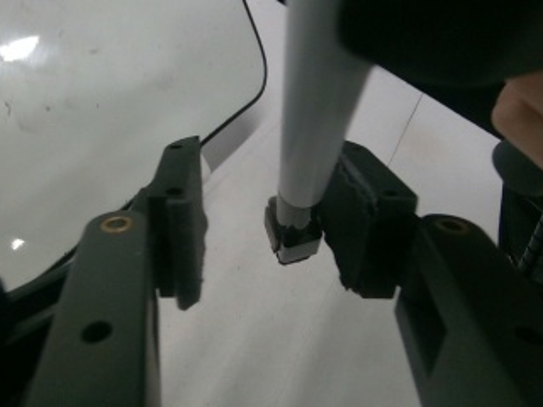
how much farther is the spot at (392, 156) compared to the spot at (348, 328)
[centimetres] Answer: Approx. 12.2 cm
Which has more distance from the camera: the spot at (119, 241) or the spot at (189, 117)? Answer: The spot at (189, 117)
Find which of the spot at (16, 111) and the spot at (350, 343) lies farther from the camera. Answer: The spot at (350, 343)
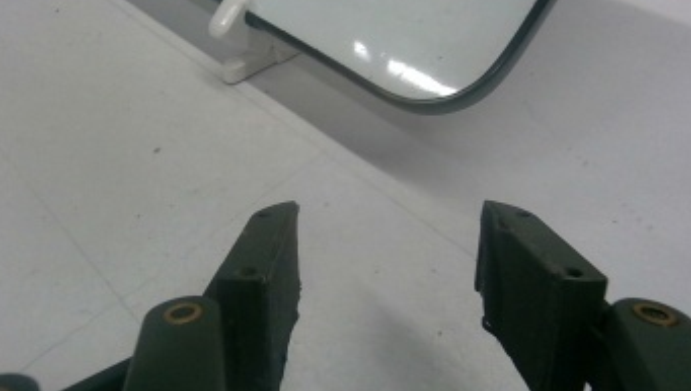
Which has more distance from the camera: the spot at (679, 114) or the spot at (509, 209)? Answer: The spot at (679, 114)
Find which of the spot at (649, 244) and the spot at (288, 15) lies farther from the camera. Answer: The spot at (288, 15)
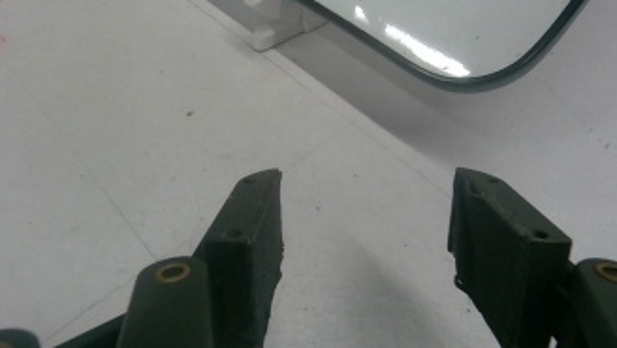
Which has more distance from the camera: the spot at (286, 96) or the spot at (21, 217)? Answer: The spot at (286, 96)
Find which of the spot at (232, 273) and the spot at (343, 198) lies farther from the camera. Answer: The spot at (343, 198)
